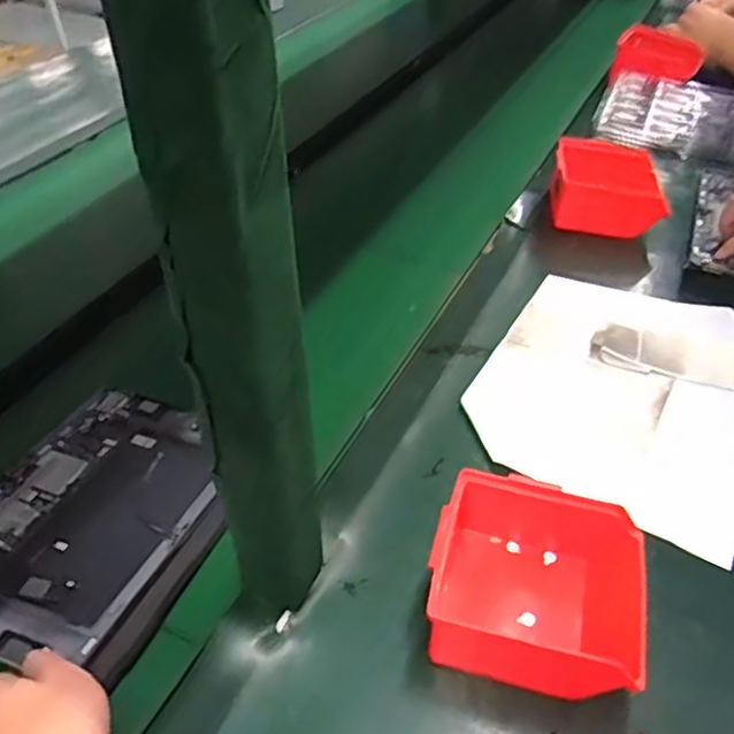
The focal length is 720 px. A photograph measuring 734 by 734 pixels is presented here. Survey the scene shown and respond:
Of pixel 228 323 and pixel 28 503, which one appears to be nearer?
pixel 228 323

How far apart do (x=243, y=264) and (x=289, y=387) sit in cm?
8.5

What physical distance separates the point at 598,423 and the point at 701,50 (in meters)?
1.051

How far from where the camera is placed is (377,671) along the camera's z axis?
1.562 ft

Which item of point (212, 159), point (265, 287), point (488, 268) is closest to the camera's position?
point (212, 159)

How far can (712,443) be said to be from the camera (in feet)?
2.088

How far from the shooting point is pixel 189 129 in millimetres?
269

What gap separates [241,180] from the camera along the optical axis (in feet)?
0.931

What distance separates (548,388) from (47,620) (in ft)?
1.499

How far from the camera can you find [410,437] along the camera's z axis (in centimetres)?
63.2

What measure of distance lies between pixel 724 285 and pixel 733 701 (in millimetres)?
469

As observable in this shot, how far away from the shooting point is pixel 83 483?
0.568 metres

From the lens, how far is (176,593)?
49.3cm

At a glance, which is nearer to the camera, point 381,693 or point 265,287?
point 265,287

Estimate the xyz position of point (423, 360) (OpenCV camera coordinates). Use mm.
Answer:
(57, -6, 717)

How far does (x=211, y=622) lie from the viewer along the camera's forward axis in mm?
503

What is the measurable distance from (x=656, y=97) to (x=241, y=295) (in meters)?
1.119

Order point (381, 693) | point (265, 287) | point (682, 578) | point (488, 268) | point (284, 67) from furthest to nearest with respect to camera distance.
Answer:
point (284, 67) > point (488, 268) > point (682, 578) > point (381, 693) > point (265, 287)

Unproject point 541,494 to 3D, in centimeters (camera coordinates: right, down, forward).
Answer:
(12.3, 9.0, 50.6)

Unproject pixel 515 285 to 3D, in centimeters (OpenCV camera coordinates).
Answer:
(17.8, -9.7, 85.8)

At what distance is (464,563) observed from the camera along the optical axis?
524 millimetres

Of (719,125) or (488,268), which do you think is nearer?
(488,268)

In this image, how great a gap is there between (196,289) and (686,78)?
1266 millimetres
